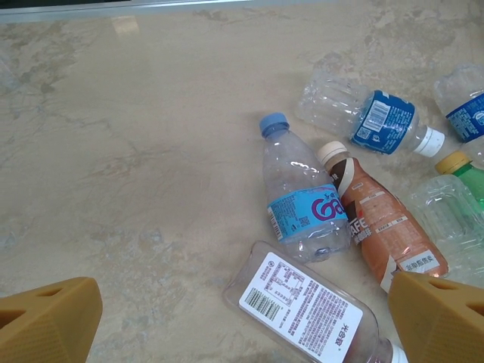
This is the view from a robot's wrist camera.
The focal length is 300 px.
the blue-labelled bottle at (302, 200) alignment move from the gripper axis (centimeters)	right: 5.7 and down: 6.6
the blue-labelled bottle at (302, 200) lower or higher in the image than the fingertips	higher
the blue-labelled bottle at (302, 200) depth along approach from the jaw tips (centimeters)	16.9
